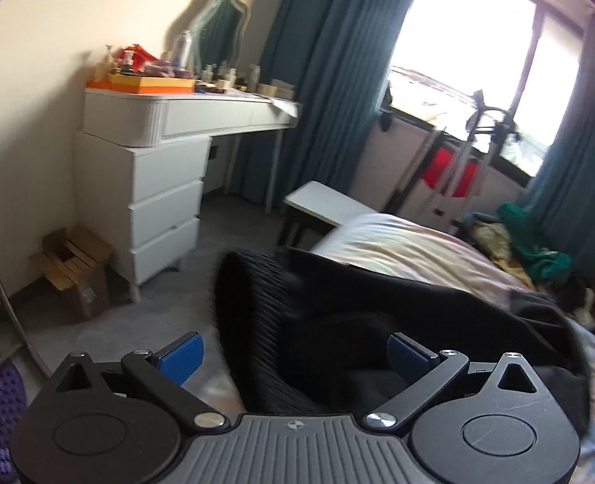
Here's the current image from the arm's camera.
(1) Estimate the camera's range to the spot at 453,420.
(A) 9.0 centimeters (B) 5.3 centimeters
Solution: B
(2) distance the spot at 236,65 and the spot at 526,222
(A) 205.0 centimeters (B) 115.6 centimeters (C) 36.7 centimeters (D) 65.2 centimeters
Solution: A
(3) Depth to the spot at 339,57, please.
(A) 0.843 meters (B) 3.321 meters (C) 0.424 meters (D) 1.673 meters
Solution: D
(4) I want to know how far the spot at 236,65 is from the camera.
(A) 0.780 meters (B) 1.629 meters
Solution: B
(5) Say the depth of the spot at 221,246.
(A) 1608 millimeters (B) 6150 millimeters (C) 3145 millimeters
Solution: A
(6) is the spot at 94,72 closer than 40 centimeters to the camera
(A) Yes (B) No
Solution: B
